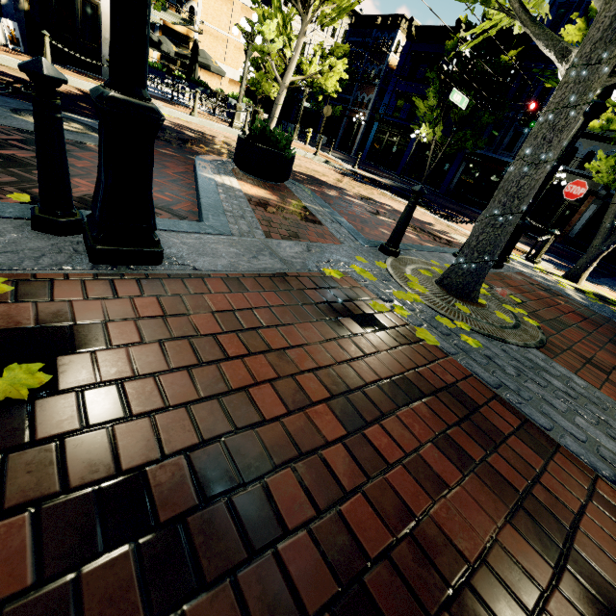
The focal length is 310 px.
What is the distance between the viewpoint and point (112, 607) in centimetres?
72

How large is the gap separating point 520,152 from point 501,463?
2805 mm

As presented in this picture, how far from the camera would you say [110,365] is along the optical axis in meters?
1.25

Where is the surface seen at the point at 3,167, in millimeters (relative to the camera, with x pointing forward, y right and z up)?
(2764, -2733, 1257)

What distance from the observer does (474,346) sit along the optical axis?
247 cm

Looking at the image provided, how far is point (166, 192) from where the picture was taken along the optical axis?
11.9ft

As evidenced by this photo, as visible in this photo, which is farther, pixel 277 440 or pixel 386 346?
pixel 386 346

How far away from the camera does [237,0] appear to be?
27.9 meters

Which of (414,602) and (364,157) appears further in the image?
(364,157)

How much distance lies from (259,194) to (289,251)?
204cm

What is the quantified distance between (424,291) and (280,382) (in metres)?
2.24

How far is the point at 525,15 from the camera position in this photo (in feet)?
9.46

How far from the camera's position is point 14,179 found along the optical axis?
104 inches

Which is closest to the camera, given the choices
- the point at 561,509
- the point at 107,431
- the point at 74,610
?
the point at 74,610

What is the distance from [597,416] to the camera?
7.17 feet

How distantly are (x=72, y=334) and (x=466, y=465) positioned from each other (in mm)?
1867

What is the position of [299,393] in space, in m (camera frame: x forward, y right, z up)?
(1.47, -0.04, -0.41)

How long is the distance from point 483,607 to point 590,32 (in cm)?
386

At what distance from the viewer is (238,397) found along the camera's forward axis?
1.33 m

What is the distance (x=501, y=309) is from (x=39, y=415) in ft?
13.3

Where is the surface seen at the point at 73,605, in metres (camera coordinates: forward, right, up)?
(0.71, -0.54, -0.68)

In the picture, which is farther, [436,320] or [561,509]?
[436,320]

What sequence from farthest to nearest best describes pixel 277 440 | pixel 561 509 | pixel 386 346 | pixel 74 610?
pixel 386 346 → pixel 561 509 → pixel 277 440 → pixel 74 610
